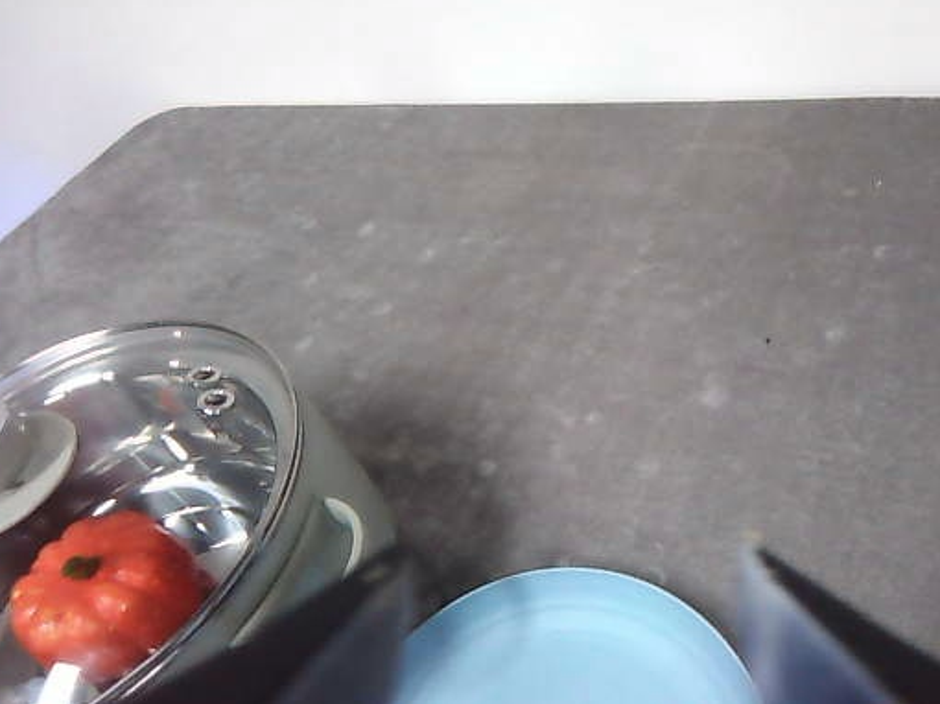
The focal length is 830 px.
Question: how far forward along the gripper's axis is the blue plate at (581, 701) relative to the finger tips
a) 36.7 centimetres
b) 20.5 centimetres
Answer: b) 20.5 centimetres

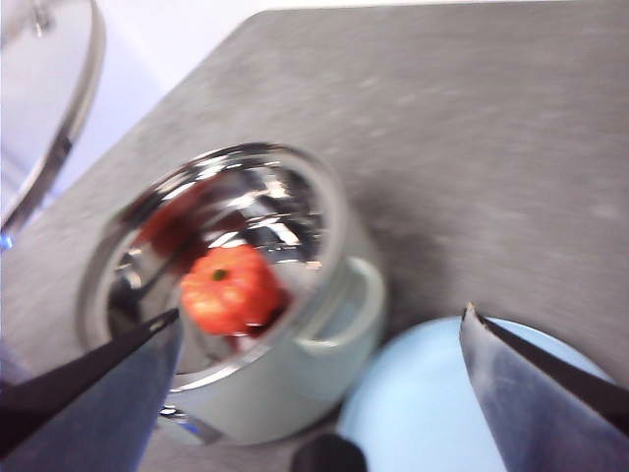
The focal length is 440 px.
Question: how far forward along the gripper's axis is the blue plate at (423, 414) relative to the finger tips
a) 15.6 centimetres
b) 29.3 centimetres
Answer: a) 15.6 centimetres

